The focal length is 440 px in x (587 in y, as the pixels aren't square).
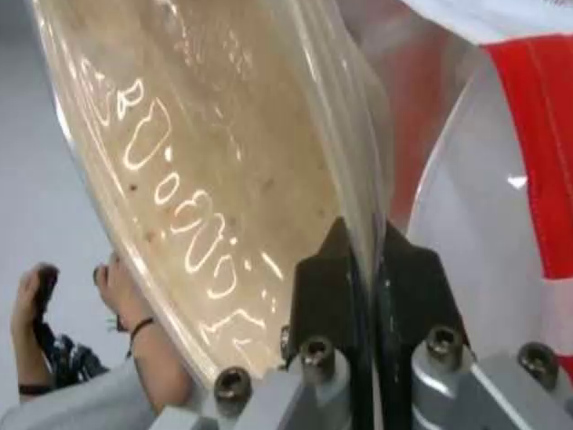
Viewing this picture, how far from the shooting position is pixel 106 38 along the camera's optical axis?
19.7 centimetres

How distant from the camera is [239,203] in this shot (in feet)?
0.617

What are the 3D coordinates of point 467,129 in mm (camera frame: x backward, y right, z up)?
(-247, 106, 38)

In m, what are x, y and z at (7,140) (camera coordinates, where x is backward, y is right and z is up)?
(-3.646, -2.209, 0.449)

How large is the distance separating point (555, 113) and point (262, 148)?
4.96 inches

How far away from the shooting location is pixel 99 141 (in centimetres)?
20.2

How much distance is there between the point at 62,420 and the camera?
0.702 meters

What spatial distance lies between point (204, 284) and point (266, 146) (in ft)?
0.169

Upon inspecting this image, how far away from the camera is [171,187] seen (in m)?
0.197

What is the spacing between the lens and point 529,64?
0.601ft

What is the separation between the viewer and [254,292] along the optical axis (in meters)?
0.185

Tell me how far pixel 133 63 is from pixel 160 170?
0.037m

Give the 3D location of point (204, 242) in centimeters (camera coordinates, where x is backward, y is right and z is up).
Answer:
(-19.3, -3.5, -0.9)

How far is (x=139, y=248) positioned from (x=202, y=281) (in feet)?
0.102

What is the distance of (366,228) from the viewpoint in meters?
0.121

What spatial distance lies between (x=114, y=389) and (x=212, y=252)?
2.026 feet

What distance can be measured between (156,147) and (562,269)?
177 mm

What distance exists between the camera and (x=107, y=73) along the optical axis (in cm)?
19.8
